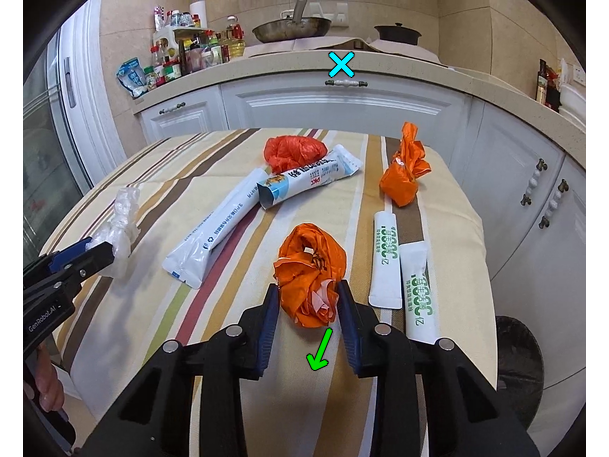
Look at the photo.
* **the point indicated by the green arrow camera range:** 0.108 m.
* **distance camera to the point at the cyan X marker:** 0.438 m.
